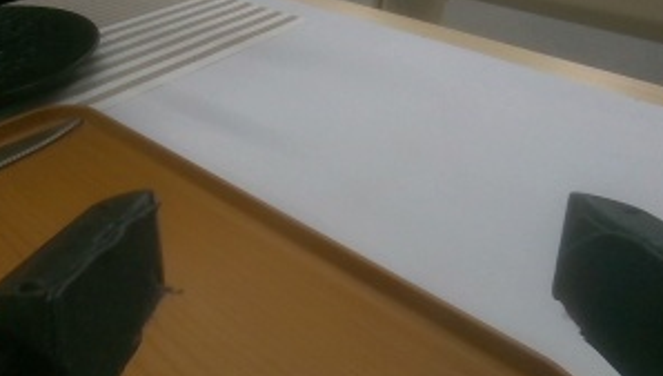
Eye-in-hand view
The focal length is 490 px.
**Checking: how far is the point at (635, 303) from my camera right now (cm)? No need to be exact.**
roughly 7 centimeters

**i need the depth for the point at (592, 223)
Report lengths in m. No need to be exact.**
roughly 0.08 meters

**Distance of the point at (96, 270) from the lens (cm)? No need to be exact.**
roughly 7 centimeters

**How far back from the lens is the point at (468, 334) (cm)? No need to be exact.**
roughly 22 centimeters

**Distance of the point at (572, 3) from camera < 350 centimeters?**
yep

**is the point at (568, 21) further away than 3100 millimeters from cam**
nope

